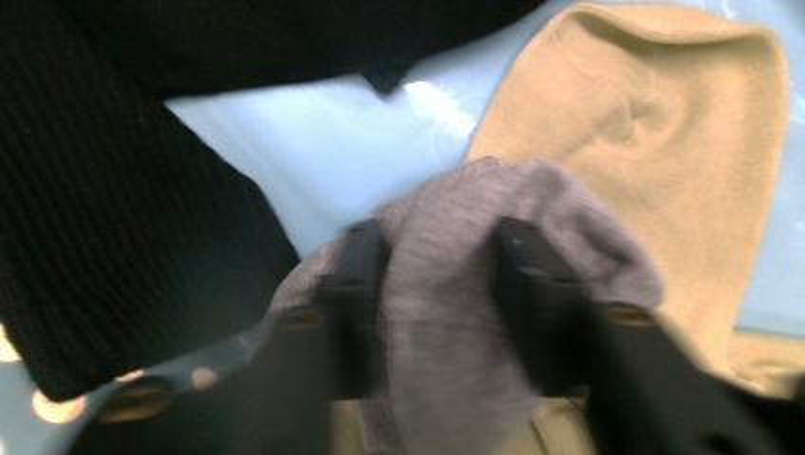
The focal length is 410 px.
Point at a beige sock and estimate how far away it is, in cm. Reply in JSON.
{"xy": [640, 93], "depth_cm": 11.3}
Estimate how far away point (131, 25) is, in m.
0.115
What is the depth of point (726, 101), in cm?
11.0
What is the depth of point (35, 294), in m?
0.085
